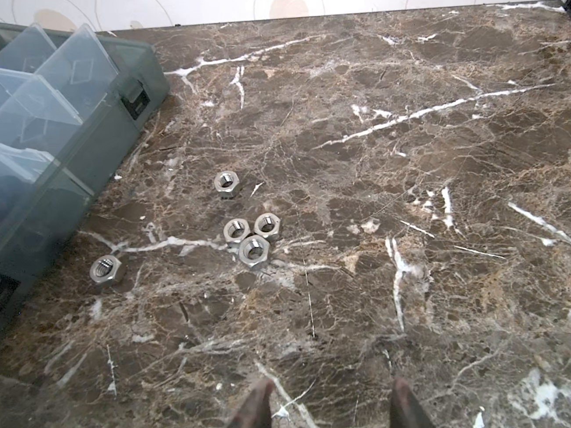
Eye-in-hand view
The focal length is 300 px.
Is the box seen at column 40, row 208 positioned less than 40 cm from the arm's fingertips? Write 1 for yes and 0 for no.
1
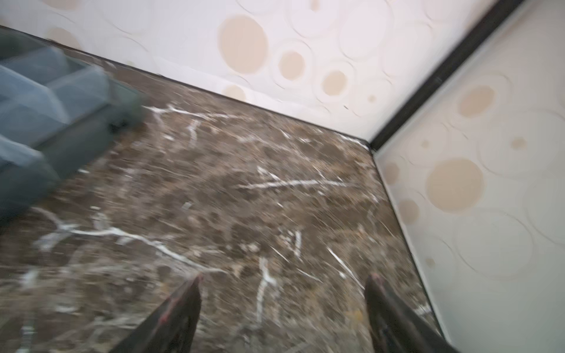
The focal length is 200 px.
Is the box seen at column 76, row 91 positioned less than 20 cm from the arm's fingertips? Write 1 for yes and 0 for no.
0
